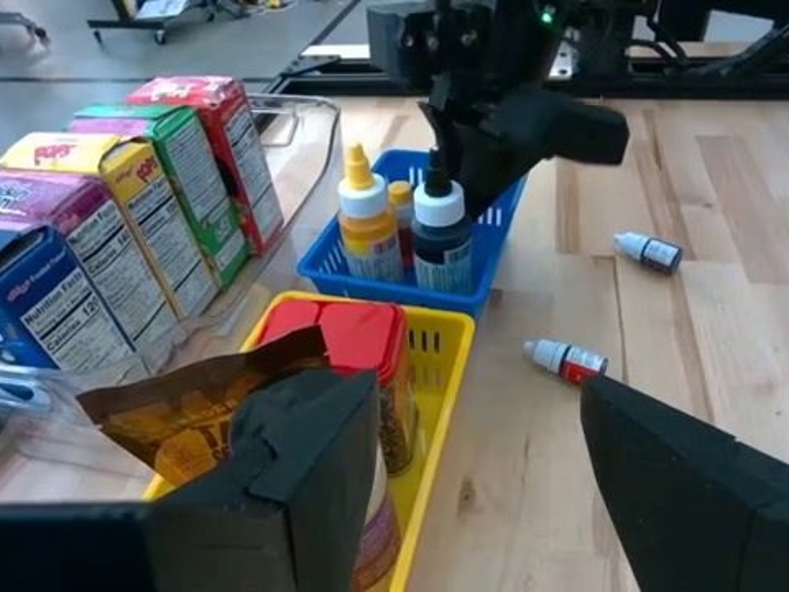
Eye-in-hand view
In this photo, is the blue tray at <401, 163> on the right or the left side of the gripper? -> left
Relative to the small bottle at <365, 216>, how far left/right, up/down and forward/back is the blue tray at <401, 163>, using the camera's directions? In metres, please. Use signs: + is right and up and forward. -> 0.01, 0.06, 0.11
